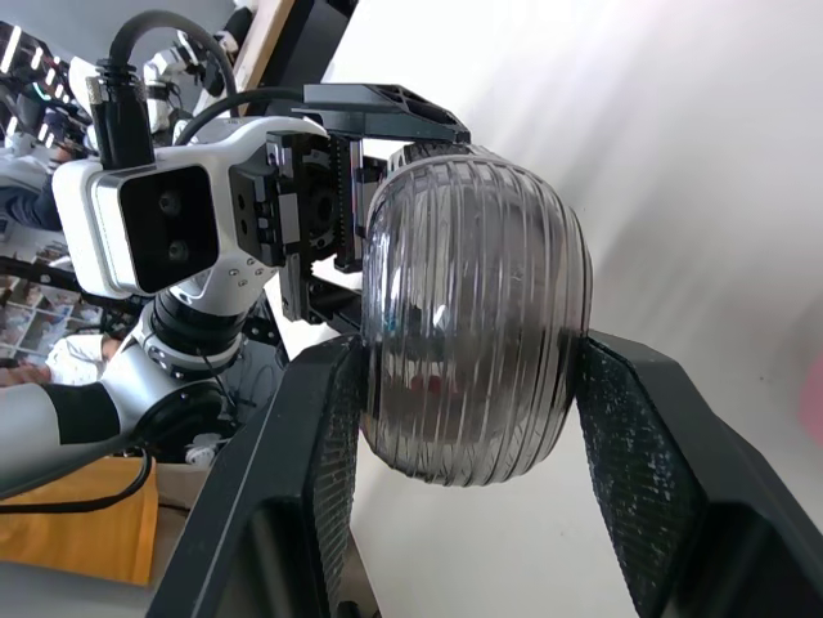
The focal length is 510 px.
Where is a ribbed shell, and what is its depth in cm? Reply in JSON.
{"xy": [470, 335], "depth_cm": 8.5}
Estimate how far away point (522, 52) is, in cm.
33.7
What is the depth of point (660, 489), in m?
0.063
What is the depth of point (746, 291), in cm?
17.4
